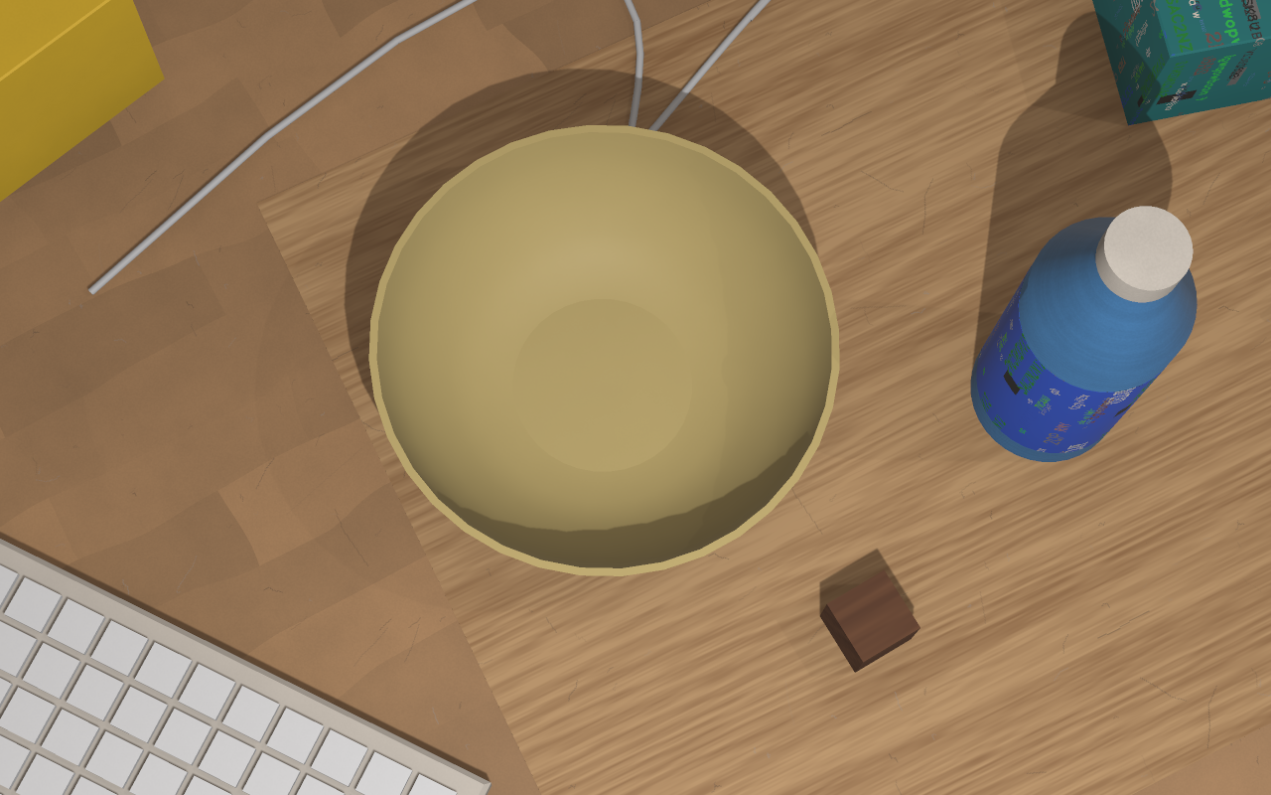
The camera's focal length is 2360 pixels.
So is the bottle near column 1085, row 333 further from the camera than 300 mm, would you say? Yes
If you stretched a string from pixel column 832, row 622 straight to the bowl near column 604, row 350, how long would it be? Around 144 mm
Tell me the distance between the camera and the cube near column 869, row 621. Around 906 mm
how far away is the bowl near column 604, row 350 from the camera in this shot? Around 955 mm
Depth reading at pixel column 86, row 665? Around 902 mm
